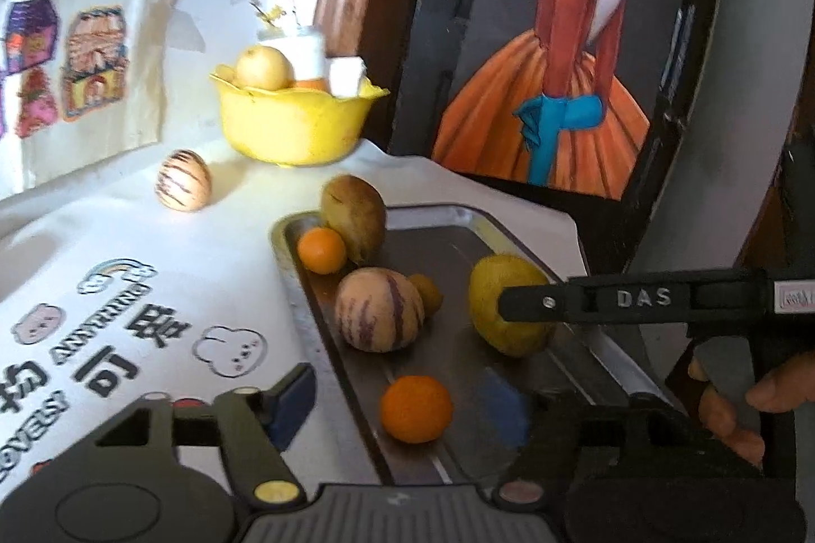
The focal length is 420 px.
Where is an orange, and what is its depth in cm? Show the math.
Location: (416, 409)
Edges: (379, 410), (453, 410)
Apparent size = 453 − 379 = 74 px
Actual size ≈ 3.4 cm
Depth = focal length × actual size ÷ apparent size = 420 × 3.4 ÷ 74 = 19.3 cm
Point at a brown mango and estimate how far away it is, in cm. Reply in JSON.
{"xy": [353, 215], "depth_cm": 30.1}
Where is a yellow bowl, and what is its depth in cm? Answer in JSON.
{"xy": [293, 126], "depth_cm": 40.8}
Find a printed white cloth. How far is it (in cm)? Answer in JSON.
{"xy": [114, 308], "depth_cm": 21.7}
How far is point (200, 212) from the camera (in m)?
0.339
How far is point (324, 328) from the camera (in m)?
0.242
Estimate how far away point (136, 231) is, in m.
0.291
